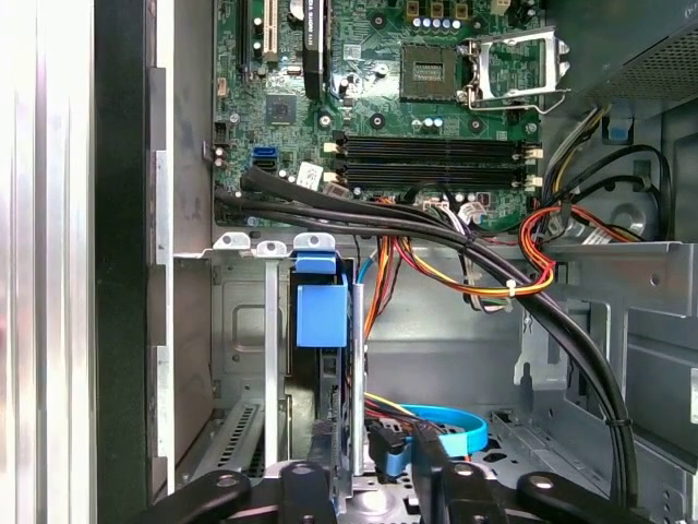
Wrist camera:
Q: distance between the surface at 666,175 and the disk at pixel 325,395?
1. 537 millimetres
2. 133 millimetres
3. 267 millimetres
3
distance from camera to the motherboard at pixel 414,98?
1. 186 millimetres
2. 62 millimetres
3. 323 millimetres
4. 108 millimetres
3
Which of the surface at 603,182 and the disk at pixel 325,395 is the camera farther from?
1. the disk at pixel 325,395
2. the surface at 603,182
2
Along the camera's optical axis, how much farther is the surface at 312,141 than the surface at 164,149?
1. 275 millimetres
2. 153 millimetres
2
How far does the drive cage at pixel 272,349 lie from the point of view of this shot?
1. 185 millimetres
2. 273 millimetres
1
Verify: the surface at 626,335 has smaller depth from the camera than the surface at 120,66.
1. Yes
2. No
2
